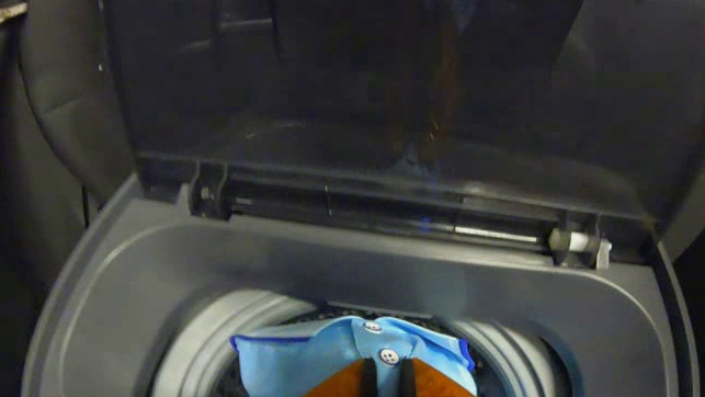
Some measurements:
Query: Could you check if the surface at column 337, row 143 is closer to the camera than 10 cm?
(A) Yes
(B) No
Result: B
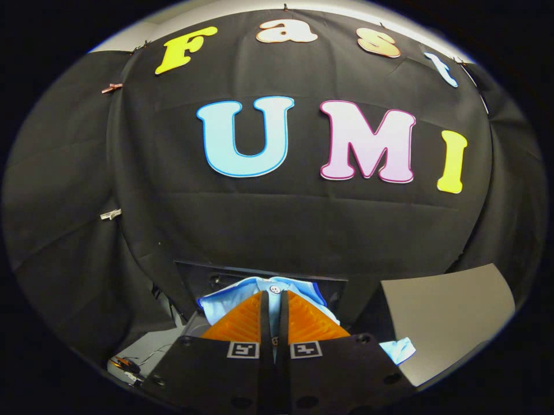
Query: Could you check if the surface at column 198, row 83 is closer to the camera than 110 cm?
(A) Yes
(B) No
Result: A
